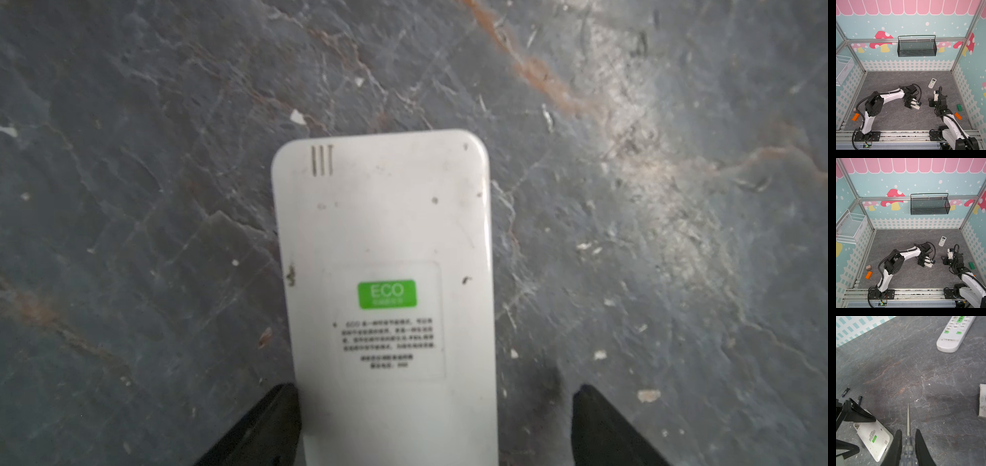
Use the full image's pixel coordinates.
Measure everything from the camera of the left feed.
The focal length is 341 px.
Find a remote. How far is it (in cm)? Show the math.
Position in the image: (388, 286)
Opposite edges: (290, 335), (493, 327)
Span in the image = sqrt((493 - 290)^2 + (335 - 327)^2) = 203 px
Physical span ≈ 5.5 cm
Distance = focal length * physical span / span in the image = 341 * 5.5 / 203 = 9.2 cm
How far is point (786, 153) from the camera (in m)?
0.092
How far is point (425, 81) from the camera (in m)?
0.096
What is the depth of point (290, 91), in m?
0.099
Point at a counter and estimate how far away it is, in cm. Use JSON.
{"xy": [679, 75], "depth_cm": 9.1}
